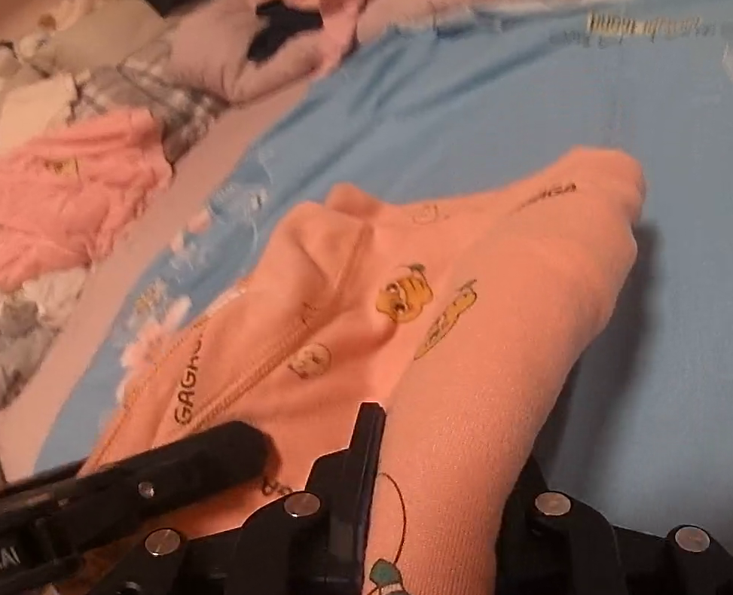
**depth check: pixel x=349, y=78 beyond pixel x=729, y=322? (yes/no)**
yes

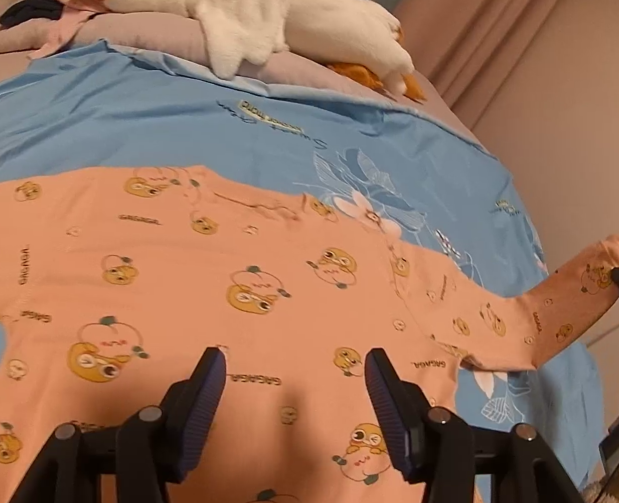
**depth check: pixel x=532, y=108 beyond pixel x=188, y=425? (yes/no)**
yes

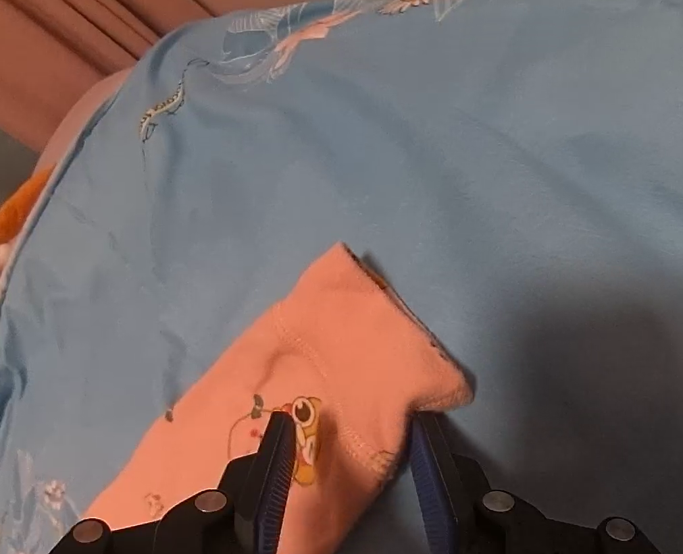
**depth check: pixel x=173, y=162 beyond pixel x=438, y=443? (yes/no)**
yes

